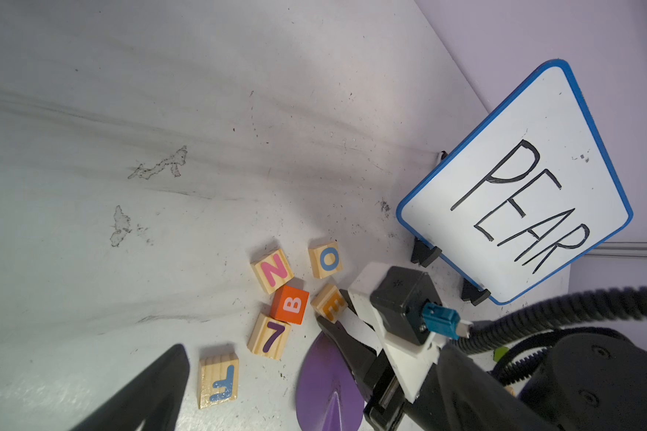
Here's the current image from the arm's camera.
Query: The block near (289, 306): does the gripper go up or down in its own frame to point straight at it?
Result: Down
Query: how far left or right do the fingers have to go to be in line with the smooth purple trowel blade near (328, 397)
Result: Right: 0.4 in
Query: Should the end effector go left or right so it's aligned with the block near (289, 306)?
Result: Left
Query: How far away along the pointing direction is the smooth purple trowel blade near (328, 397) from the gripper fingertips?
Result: 3.1 in
